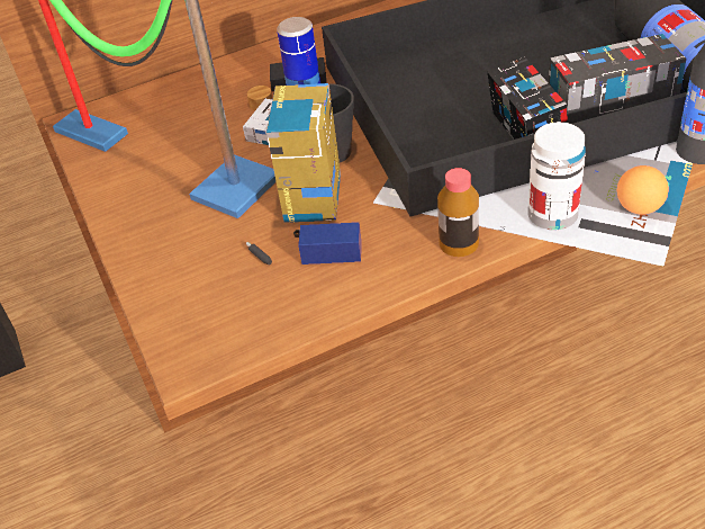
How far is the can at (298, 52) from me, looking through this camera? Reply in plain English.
Approximately 52.0 inches.
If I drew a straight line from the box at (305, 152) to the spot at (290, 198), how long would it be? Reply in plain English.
Estimated: 3.2 inches.
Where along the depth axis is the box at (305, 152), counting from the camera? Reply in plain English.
The camera is 44.3 inches from the box at (305, 152).
